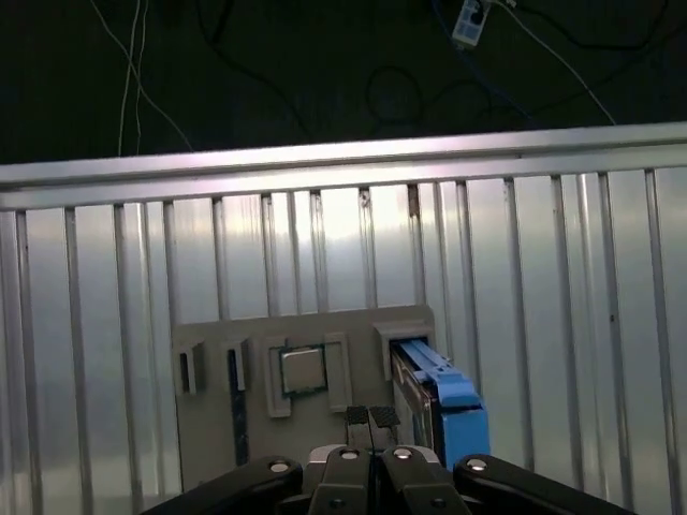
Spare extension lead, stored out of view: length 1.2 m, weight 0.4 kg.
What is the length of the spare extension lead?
1.2 m
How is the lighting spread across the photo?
The metal surface is brightly lit with some glare, while the area at the top is very dark.
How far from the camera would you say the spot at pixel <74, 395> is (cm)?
34.0 cm
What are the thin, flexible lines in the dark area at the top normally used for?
Carrying power or data
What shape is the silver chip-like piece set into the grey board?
Roughly square
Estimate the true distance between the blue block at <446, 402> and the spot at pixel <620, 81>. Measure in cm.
140.7 cm
